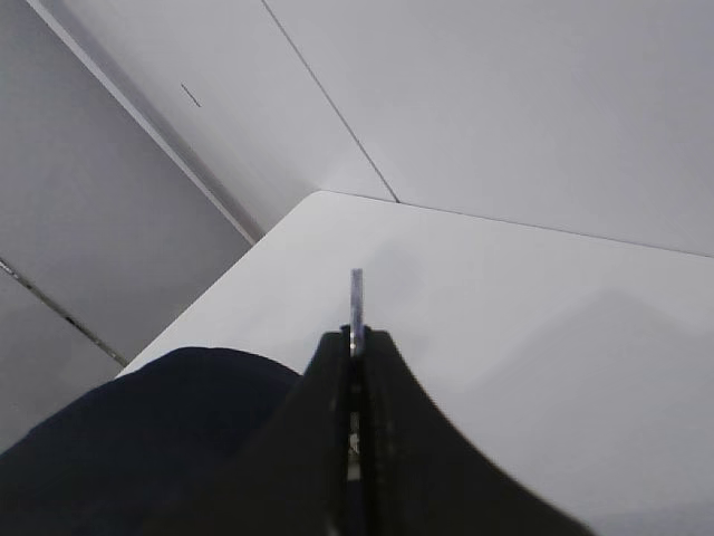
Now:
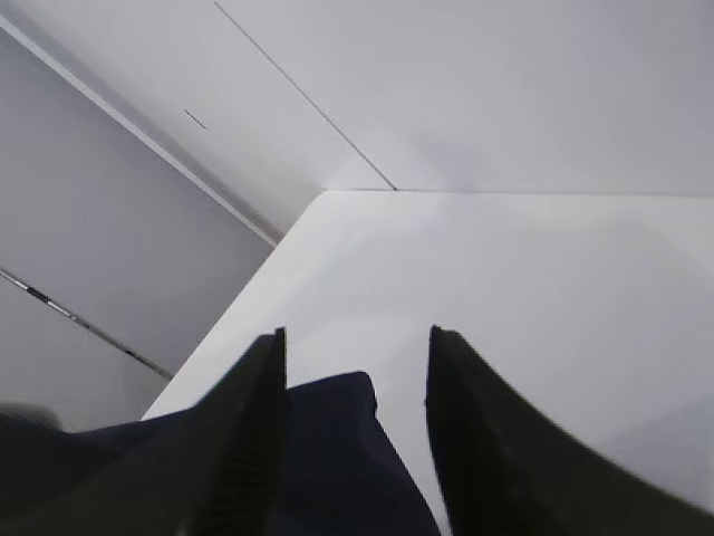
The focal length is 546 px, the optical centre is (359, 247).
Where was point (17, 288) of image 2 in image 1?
out of view
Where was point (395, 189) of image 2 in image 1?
[397, 200]
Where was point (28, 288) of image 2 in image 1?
out of view
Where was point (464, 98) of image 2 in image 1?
[492, 117]
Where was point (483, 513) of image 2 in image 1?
on the gripper
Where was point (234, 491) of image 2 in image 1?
on the gripper
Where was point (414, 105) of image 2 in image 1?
[436, 117]
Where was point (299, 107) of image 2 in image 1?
[310, 103]
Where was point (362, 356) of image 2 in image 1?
hidden
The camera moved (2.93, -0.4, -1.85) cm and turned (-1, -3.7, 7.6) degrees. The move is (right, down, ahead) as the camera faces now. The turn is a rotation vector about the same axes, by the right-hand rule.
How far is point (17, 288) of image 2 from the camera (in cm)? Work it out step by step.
In image 1: out of view, so can't triangulate
Estimated depth ~ 98.5 cm
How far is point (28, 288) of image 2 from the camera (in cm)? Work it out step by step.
In image 1: out of view, so can't triangulate
Estimated depth ~ 98.8 cm
